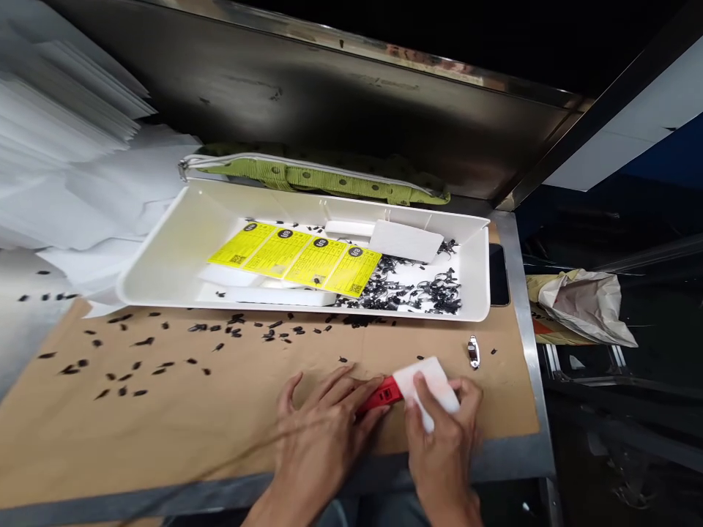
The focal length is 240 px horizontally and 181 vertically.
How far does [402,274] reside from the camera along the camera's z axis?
1.204 ft

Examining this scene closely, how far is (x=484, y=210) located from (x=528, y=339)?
327 mm

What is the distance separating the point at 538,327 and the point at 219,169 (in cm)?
93.9

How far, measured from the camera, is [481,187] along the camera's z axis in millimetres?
401

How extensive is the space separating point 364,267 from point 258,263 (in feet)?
0.435

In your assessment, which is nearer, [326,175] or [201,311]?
[326,175]

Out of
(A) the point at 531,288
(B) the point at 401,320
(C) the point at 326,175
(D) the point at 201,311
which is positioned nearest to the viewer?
(C) the point at 326,175

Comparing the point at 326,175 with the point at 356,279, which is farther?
the point at 356,279

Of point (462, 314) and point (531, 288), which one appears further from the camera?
point (531, 288)

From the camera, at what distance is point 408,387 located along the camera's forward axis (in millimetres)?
275

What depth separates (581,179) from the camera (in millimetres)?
324

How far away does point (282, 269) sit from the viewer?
36.4 centimetres

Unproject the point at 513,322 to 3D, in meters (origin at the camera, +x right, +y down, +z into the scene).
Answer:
(0.246, 0.125, 0.317)

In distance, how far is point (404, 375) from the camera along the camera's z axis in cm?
28.3

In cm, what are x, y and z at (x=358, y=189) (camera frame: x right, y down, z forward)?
(1.0, -12.1, 31.1)

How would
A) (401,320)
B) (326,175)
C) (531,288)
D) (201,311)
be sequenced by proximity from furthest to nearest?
(531,288) → (201,311) → (401,320) → (326,175)

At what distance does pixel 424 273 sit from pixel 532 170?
28.7cm

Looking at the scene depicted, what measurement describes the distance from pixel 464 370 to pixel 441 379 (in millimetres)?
52

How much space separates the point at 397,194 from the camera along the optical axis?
30.1 centimetres

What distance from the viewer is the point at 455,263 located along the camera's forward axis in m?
0.364

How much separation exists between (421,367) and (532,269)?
40.55 inches

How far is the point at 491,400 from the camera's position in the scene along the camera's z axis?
0.269 meters

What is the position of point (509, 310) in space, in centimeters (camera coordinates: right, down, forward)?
(24.5, 10.2, 32.6)
